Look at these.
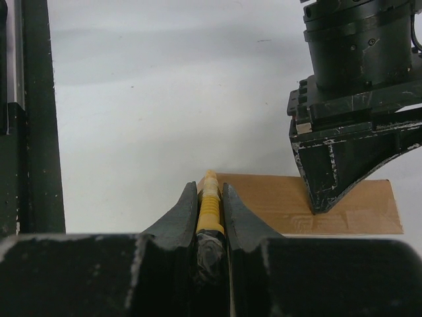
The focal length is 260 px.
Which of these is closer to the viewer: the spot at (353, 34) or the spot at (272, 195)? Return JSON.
{"value": "spot at (353, 34)"}
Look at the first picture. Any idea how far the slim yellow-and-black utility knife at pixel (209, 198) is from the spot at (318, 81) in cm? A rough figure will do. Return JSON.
{"value_cm": 12}
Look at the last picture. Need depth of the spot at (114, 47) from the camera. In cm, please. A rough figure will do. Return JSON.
{"value_cm": 37}
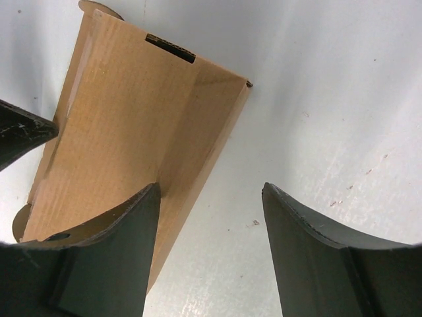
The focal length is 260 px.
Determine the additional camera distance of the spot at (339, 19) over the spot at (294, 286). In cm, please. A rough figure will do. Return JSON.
{"value_cm": 7}
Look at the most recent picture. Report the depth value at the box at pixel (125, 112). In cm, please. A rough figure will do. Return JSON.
{"value_cm": 16}
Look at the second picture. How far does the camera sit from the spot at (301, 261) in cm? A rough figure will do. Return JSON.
{"value_cm": 8}
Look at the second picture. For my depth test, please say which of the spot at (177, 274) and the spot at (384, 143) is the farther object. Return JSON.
{"value": "spot at (177, 274)"}
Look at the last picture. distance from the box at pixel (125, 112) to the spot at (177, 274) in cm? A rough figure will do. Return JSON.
{"value_cm": 14}
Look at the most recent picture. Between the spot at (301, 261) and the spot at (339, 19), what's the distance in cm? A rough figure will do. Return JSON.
{"value_cm": 16}
